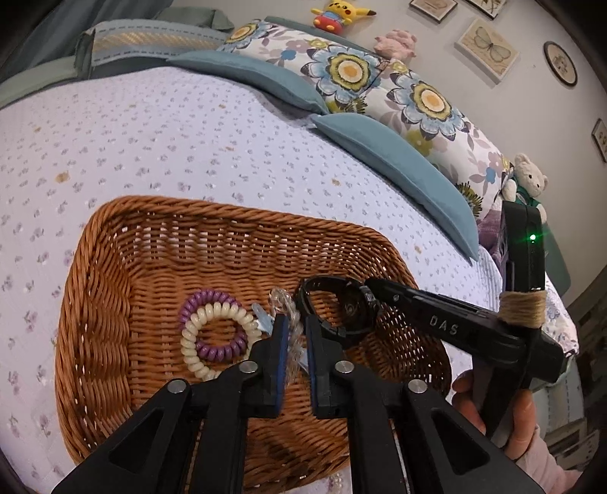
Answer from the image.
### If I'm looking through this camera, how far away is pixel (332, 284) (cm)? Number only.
21

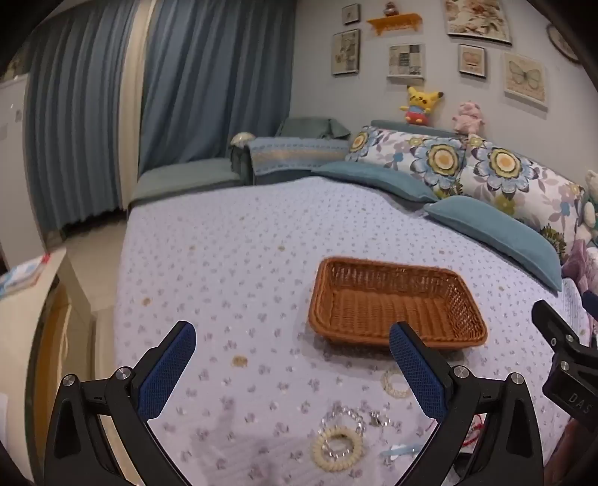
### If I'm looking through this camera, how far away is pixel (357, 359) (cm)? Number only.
31

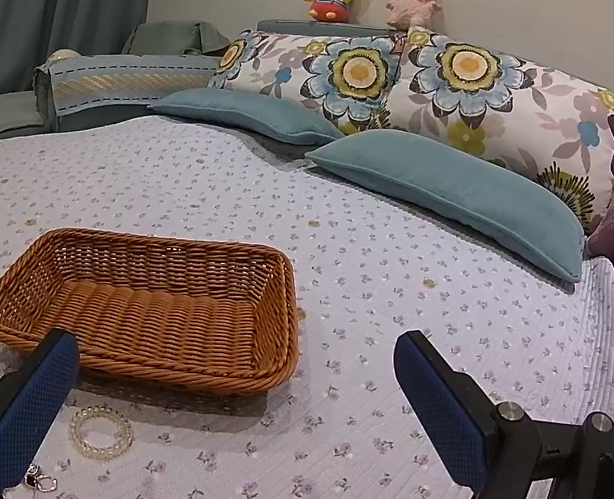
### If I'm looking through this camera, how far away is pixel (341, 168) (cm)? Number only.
81

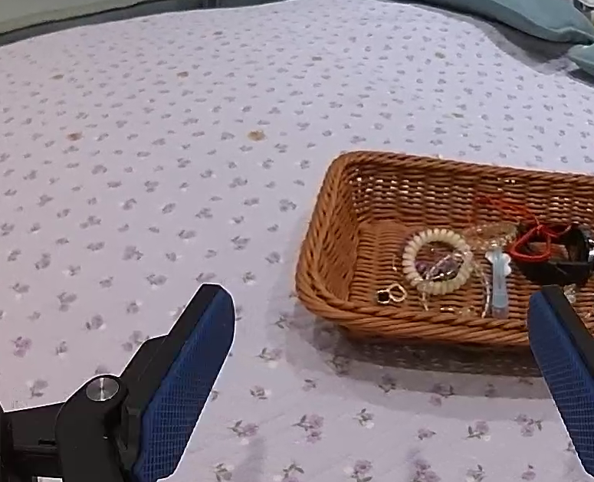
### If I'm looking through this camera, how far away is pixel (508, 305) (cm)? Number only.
33

